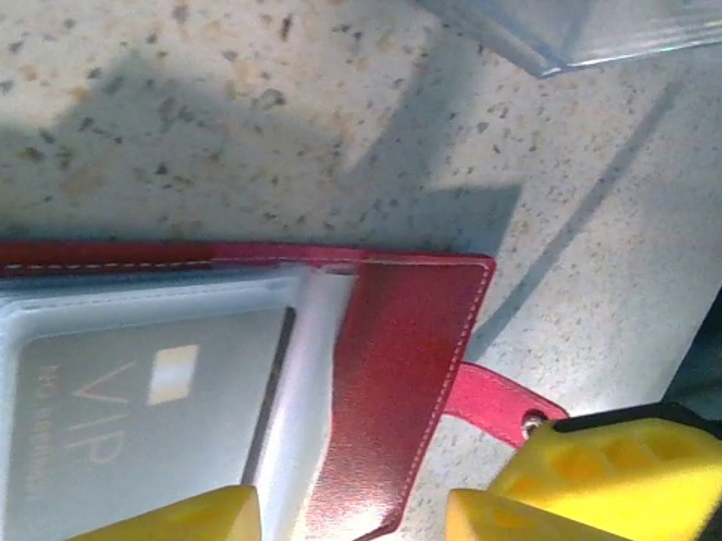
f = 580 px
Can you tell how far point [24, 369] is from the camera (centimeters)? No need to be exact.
8 cm
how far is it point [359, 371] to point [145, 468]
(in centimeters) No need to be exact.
6 cm
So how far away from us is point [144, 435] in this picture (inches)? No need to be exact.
4 in
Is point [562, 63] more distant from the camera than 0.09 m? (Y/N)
Y
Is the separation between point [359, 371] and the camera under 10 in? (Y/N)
Y
